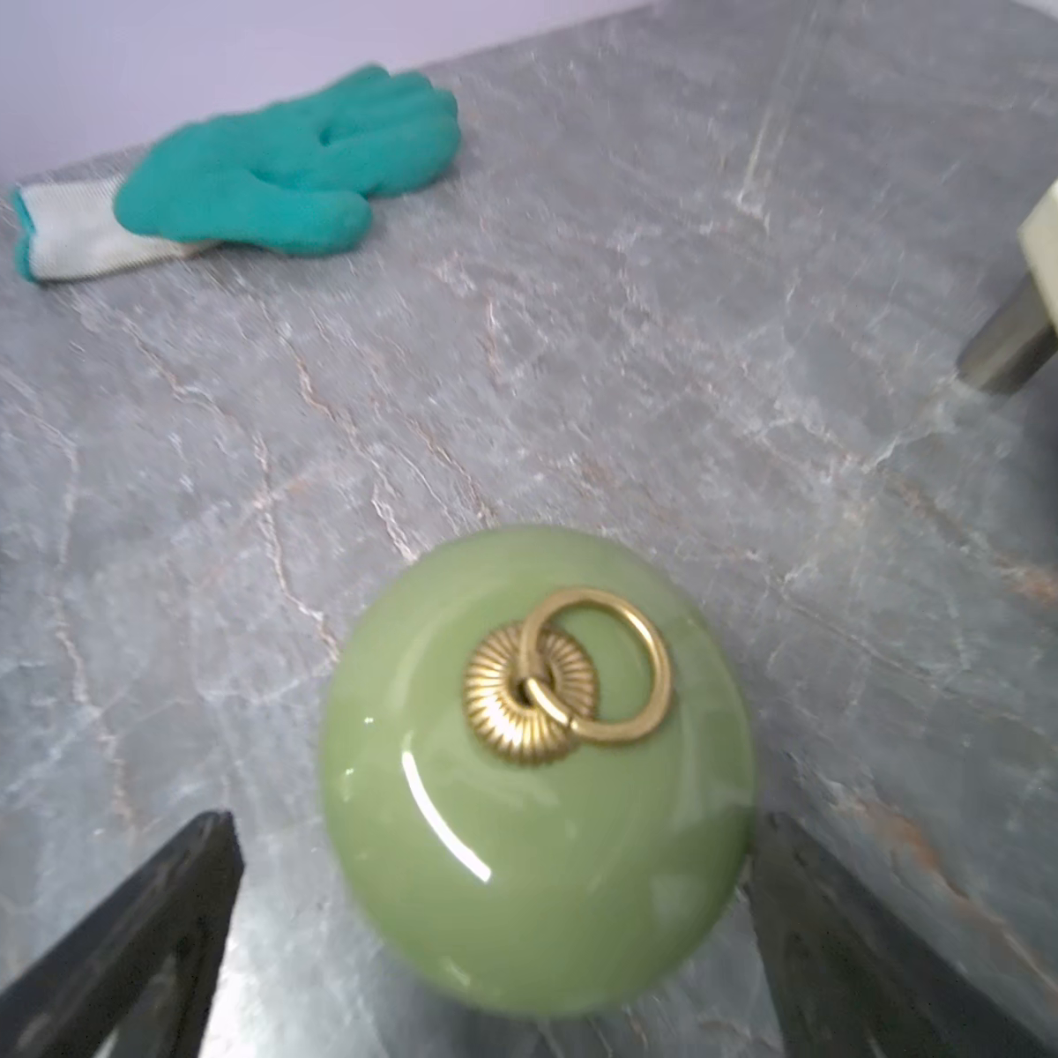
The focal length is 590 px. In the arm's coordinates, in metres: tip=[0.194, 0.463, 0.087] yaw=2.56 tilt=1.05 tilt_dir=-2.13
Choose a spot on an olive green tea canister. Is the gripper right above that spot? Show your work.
Olive green tea canister: pixel (542, 773)
Where the gripper would land: (488, 852)
Gap right in the image ≈ 0.009 m
Gap up in the image ≈ 0.008 m
Image right, in the arm's axes = (cos(yaw), sin(yaw)) = (cos(2.56), sin(2.56)) = (-0.836, 0.549)
Image up, in the arm's axes = (-sin(yaw), cos(yaw)) = (-0.549, -0.836)
Move = gap right · image right + gap up · image up = 0.009 · (-0.836, 0.549) + 0.008 · (-0.549, -0.836) = (-0.012, -0.002) m
Goal = tip + move = (0.194, 0.463) + (-0.012, -0.002) = (0.182, 0.461) m
Distance to move = √((-0.012)² + (-0.002)²) = 0.012 m
Lined up (within 0.02 m)? 0.012 < 0.02, so yes
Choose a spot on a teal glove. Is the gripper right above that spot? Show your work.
Teal glove: pixel (265, 178)
Where the gripper would land: (488, 852)
Gap right in the image ≈ -0.114 m
Gap up in the image ≈ 0.279 m
Image right, in the arm's axes = (cos(yaw), sin(yaw)) = (cos(2.56), sin(2.56)) = (-0.836, 0.549)
Image up, in the arm's axes = (-sin(yaw), cos(yaw)) = (-0.549, -0.836)
Move = gap right · image right + gap up · image up = -0.114 · (-0.836, 0.549) + 0.279 · (-0.549, -0.836) = (-0.058, -0.296) m
Goal = tip + move = (0.194, 0.463) + (-0.058, -0.296) = (0.136, 0.167) m
Distance to move = √((-0.058)² + (-0.296)²) = 0.302 m
Lined up (within 0.02 m)? 0.302 ≥ 0.02, so no
